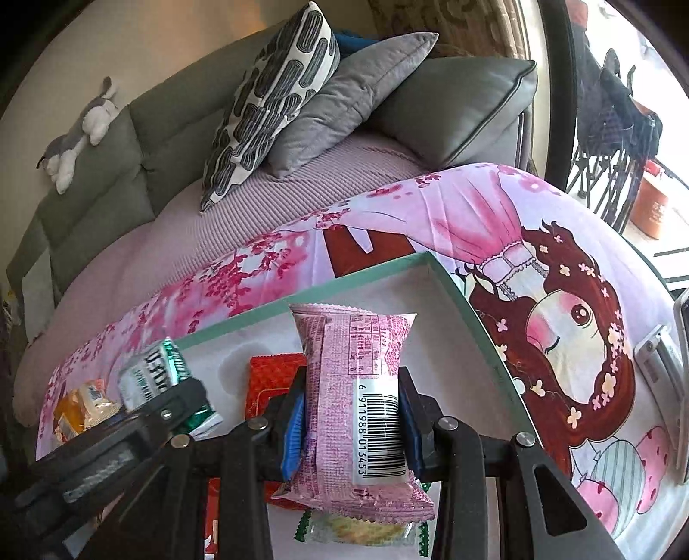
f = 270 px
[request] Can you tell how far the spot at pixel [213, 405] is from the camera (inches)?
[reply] 7.5 inches
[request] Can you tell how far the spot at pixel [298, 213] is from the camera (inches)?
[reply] 13.5 inches
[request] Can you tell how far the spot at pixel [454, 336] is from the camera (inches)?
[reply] 6.9 inches
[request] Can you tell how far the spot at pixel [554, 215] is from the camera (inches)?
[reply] 8.8 inches
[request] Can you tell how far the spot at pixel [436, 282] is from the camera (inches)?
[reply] 7.8 inches
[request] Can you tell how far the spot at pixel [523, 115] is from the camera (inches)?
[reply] 12.0 inches
